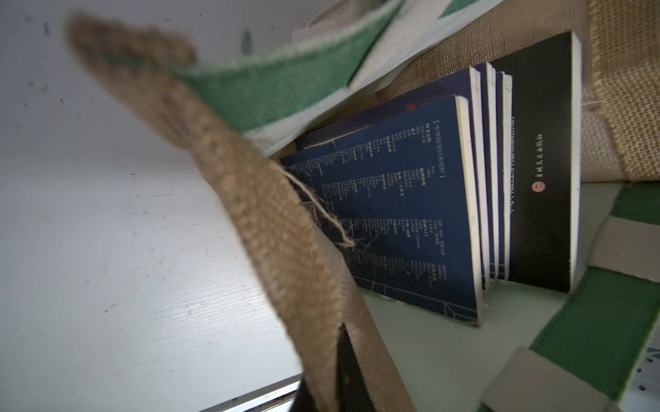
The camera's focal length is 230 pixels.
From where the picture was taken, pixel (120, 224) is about 21 cm away.
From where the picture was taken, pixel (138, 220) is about 22 cm away.
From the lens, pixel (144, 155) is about 22 cm away.
